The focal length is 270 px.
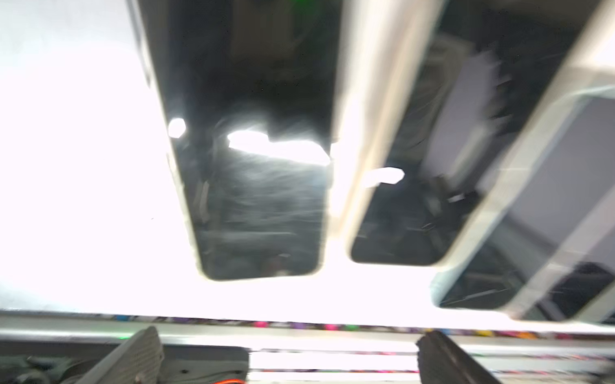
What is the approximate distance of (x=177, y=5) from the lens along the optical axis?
92 millimetres

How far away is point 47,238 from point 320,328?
18.9 cm

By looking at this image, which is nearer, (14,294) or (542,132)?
(542,132)

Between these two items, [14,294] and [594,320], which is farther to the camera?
[594,320]

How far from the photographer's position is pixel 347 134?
5.12 inches

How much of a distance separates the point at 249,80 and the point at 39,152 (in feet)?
0.322

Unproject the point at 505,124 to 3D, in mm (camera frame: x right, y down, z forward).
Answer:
(89, -29, 130)

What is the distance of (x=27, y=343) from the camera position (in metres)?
0.177

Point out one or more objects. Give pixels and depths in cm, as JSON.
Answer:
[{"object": "phone", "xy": [247, 119], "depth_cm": 11.7}]

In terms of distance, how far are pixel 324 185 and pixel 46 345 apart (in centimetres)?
21.9

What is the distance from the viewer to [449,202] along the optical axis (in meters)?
0.151

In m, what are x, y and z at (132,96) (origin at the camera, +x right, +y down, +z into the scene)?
(-0.071, -0.036, 0.107)

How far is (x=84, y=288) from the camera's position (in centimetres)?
16.1

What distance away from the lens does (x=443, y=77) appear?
0.114 metres

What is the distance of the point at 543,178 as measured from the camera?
0.151 metres

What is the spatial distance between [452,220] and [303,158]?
0.302 feet

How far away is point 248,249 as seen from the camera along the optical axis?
0.513 ft
